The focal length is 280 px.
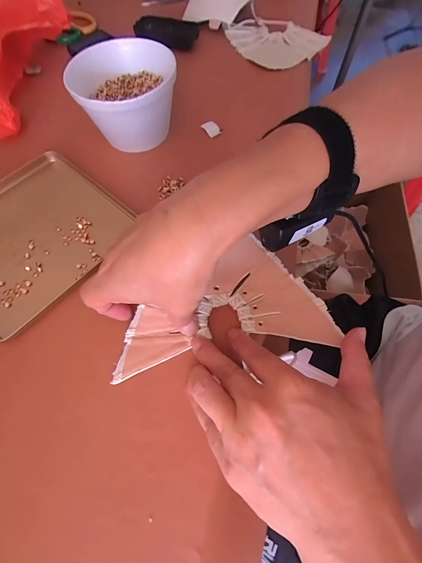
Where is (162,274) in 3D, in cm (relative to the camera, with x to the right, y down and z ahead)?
(-3.2, -0.5, 17.9)

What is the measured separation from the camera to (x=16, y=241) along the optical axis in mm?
320

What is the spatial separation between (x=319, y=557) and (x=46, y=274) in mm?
319

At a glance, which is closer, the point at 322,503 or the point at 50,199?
the point at 322,503

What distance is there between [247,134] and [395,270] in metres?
0.506

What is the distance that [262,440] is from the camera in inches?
6.51

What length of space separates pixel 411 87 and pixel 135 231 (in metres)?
0.212

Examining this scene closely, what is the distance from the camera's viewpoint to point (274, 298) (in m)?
0.269

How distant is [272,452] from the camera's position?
0.163 metres

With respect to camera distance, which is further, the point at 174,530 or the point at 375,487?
the point at 174,530

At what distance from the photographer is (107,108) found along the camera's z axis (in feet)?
0.998

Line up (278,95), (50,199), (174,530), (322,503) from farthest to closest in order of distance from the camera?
(278,95), (174,530), (50,199), (322,503)

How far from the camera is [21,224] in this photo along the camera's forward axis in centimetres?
33.2

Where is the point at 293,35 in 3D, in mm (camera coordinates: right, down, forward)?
(142, -423, 474)

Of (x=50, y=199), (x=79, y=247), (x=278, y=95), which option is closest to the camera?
(x=79, y=247)

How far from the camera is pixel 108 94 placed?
0.361 m

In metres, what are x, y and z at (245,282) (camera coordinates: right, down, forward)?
(0.034, 0.001, 0.274)

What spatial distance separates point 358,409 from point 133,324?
19.7 centimetres

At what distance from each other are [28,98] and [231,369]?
50.5 cm

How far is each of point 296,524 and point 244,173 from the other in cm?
20.5

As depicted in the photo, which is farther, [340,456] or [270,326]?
[270,326]

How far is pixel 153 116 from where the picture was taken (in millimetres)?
327

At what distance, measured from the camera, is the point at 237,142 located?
0.563 metres
